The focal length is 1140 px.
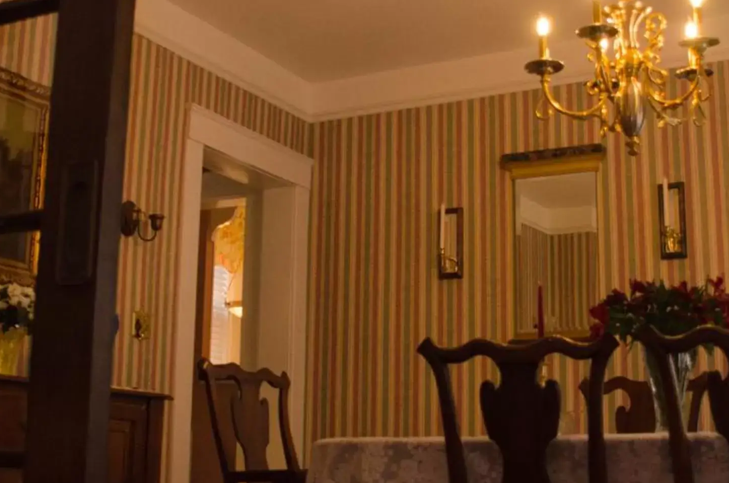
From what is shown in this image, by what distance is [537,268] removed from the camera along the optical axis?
584 centimetres

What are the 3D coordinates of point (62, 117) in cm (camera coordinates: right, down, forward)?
(-46, -19, 173)

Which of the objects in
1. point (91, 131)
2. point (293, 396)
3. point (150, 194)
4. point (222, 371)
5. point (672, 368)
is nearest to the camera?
point (91, 131)

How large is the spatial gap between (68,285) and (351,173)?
4.81 m

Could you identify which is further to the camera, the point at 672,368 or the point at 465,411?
the point at 465,411

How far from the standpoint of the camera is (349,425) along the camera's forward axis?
241 inches

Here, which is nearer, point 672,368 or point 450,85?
point 672,368

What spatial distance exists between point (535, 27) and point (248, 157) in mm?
1916

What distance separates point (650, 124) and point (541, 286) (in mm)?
1114

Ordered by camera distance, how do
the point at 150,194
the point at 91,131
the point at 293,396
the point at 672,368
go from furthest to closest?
the point at 293,396, the point at 150,194, the point at 672,368, the point at 91,131

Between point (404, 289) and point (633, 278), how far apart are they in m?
1.29

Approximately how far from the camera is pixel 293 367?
617 cm

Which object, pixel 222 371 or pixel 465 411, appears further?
pixel 465 411

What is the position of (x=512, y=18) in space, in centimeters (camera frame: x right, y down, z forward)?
(73, -111, 560)

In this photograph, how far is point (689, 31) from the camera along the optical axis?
3.61 metres

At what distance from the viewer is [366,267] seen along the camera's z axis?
627cm

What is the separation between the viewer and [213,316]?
752 cm

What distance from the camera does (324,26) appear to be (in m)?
5.77

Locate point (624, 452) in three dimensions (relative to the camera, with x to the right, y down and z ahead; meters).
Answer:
(0.61, 0.50, 2.71)

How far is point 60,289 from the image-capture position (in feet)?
5.48

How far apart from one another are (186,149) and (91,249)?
12.9ft

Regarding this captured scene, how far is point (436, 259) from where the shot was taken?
609cm

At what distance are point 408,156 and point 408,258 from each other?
572 mm
